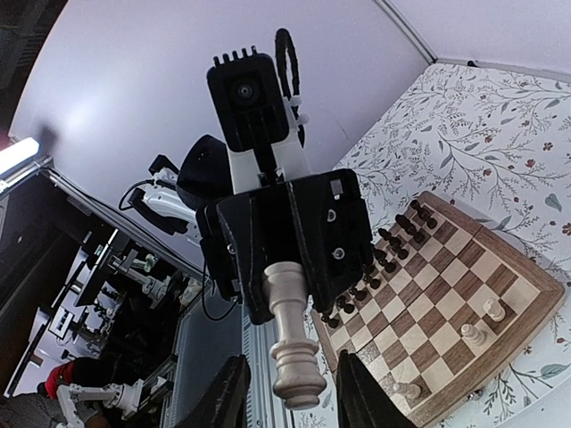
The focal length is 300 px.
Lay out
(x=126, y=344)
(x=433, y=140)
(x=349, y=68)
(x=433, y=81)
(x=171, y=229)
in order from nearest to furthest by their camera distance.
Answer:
(x=171, y=229) → (x=433, y=140) → (x=433, y=81) → (x=349, y=68) → (x=126, y=344)

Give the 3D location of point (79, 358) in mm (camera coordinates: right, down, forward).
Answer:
(-2044, 1454, 2283)

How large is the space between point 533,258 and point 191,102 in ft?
2.67

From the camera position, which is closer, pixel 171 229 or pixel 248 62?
pixel 248 62

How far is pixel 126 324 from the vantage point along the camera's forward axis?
3.29 m

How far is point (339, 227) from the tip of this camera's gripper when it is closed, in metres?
0.11

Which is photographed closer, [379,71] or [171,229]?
[171,229]

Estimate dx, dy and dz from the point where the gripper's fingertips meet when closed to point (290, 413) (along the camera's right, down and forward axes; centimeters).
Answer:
(0.4, 27.7, 33.0)

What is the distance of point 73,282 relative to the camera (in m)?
3.13

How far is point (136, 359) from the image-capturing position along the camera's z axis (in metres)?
3.07

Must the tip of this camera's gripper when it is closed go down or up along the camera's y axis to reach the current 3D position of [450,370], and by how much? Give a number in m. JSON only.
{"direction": "down", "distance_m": 0.117}

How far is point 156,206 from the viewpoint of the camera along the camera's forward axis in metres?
0.41

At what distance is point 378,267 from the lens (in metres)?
0.45

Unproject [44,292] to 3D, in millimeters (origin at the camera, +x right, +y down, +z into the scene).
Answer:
(-3044, 1019, 2886)

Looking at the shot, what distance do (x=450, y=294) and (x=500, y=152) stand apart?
24.9cm

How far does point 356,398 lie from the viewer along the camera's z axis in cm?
6.8

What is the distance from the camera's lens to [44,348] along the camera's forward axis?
240.4cm

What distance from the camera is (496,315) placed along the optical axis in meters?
0.25

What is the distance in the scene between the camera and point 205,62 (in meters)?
0.72

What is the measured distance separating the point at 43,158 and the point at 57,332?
9.770 ft

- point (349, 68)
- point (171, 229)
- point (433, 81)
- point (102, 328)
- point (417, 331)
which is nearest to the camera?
point (417, 331)

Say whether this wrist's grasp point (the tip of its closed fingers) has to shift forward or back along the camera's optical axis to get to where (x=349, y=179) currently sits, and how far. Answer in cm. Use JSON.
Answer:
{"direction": "forward", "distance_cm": 8.6}

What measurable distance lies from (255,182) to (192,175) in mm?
85

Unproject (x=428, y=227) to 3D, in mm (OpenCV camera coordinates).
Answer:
(205, 23, 408)

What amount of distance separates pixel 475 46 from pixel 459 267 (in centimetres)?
53.6

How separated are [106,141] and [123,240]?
40.1 cm

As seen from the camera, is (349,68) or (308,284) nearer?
(308,284)
